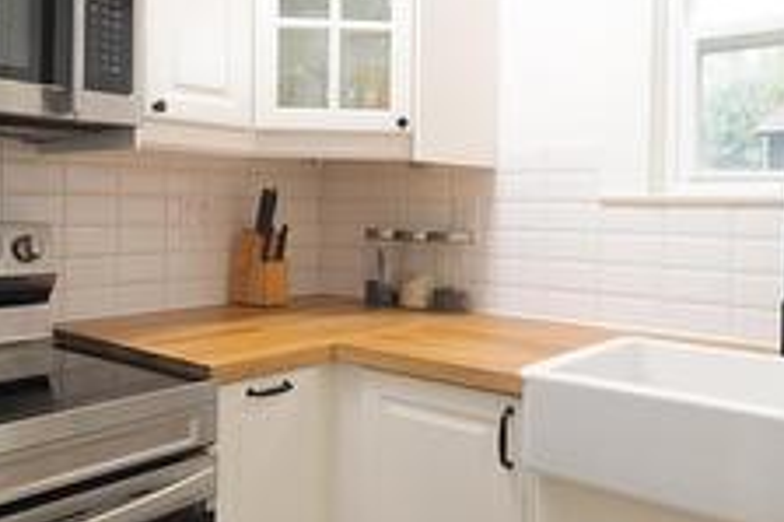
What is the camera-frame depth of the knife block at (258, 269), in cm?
228.7
